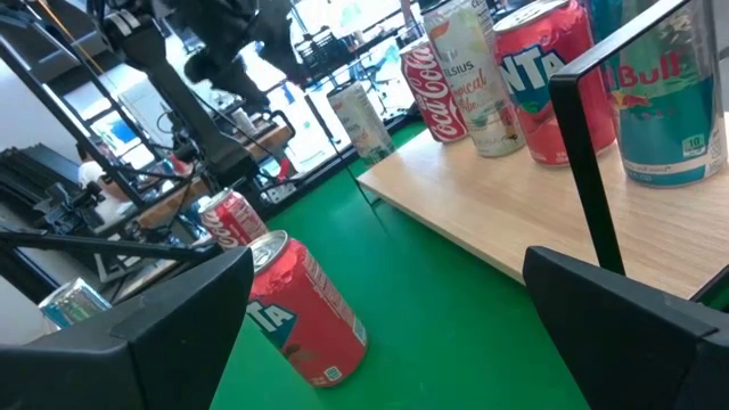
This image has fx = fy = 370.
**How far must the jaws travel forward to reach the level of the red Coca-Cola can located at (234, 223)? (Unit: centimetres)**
About 34.5cm.

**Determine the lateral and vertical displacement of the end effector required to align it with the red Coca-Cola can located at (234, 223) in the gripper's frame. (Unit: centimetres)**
It's 17.6cm to the left and 13.5cm down in the gripper's frame.

